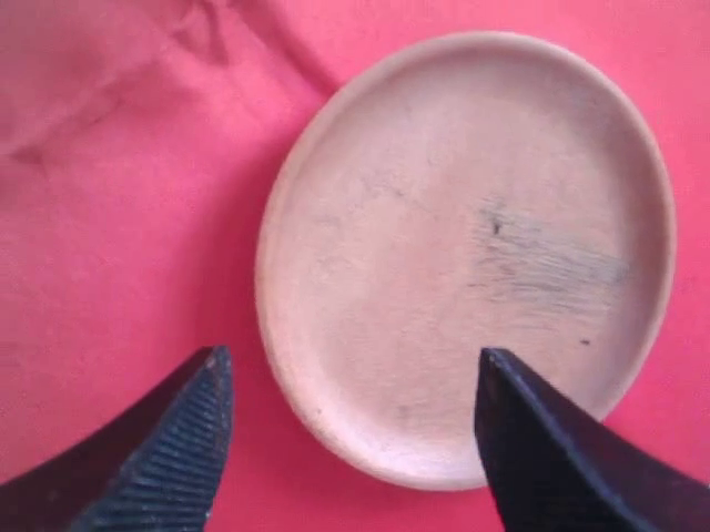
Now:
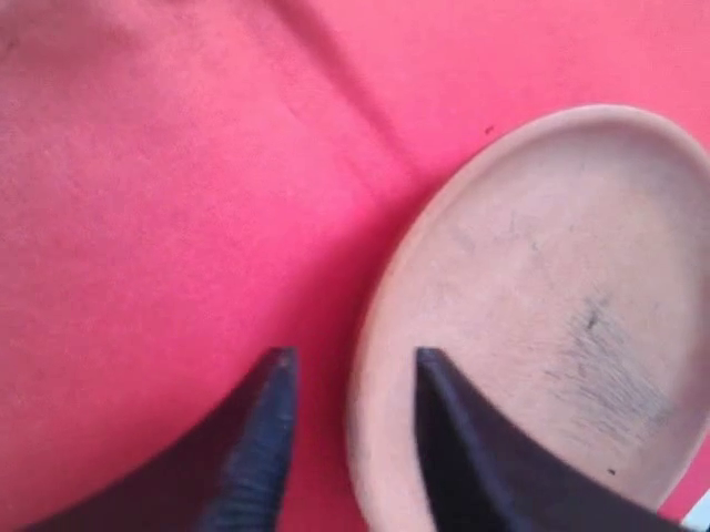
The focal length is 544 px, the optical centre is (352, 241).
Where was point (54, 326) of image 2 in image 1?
[141, 295]
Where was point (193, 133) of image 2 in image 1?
[236, 159]
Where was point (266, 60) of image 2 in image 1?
[288, 104]
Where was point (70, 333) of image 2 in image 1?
[151, 300]
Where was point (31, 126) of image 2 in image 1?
[127, 158]
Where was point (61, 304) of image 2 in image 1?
[146, 280]
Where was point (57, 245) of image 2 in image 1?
[143, 238]
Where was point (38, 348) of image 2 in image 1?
[130, 310]
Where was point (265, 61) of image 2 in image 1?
[288, 105]
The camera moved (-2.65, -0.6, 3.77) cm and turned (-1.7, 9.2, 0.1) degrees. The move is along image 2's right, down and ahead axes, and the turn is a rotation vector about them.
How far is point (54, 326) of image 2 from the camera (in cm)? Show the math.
Match in image 1: (141, 295)
Lens distortion: small
Corrected for the turn = (141, 295) rotated by (1.7, -9.2, -0.1) degrees = (34, 283)
Shift in y = 283 - 326 = -43 px
Pixels from centre = 283 - 241 = 42 px
Depth = (focal length · move down - pixels from centre · move ahead) / shift = (544 · (-0.6) - 42 · 3.77) / (-43) = (-326.4 - 158.34) / (-43) = -484.74 / (-43) = 11.3 cm
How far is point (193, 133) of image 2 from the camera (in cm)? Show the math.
Match in image 1: (236, 159)
Lens distortion: small
Corrected for the turn = (236, 159) rotated by (1.7, -9.2, -0.1) degrees = (140, 138)
Shift in x = 140 - 193 = -53 px
Pixels from centre = 140 - 352 = -212 px
Depth = (focal length · move right - pixels from centre · move ahead) / shift = (544 · (-2.65) - (-212) · 3.77) / (-53) = (-1441.6 - (-799.24)) / (-53) = -642.36 / (-53) = 12.1 cm
